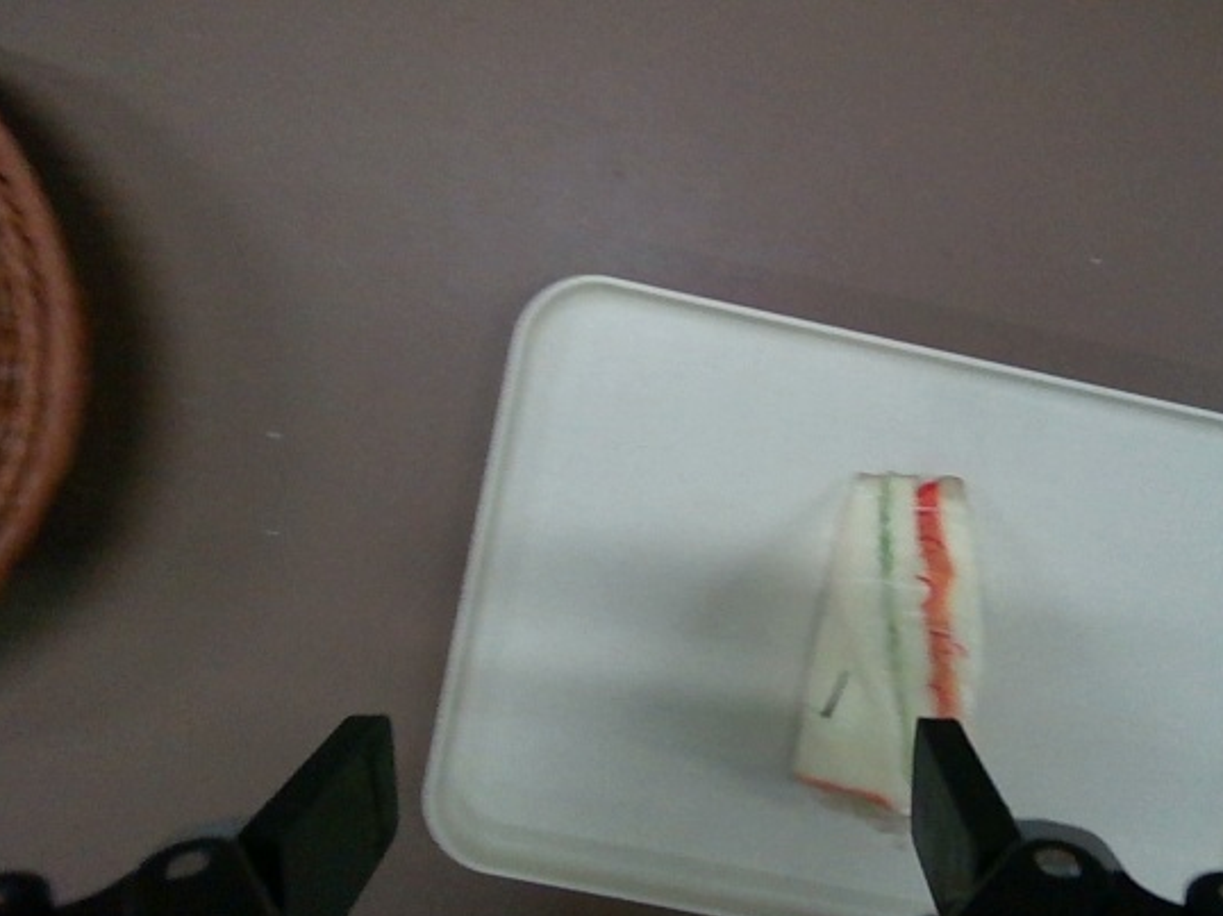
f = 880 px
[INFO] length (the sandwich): 13.7 cm.
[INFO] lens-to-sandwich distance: 35.9 cm.
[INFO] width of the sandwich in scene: 6.6 cm.
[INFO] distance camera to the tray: 38.9 cm.
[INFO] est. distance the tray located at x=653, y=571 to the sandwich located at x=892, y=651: 10.8 cm.
